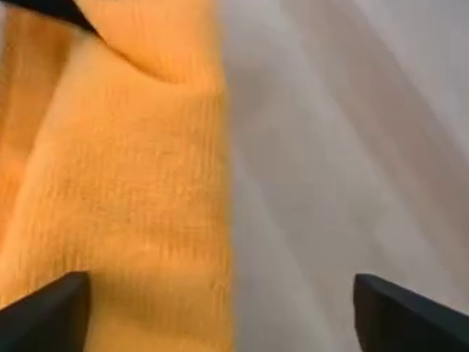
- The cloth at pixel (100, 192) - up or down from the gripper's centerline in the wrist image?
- Up.
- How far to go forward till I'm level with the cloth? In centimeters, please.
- 1.2 centimetres.
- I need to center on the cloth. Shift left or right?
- Left.
